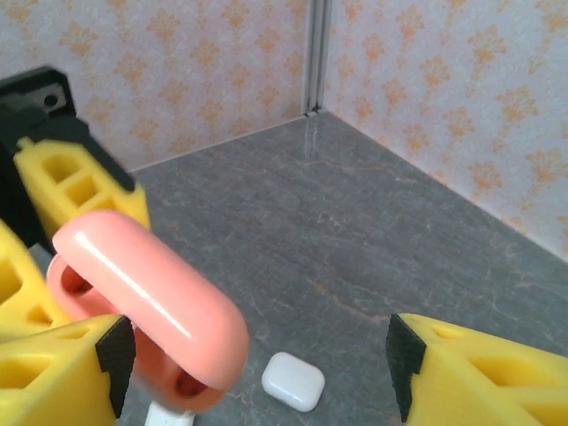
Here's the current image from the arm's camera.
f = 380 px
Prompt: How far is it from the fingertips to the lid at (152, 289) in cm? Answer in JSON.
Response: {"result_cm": 2.8}

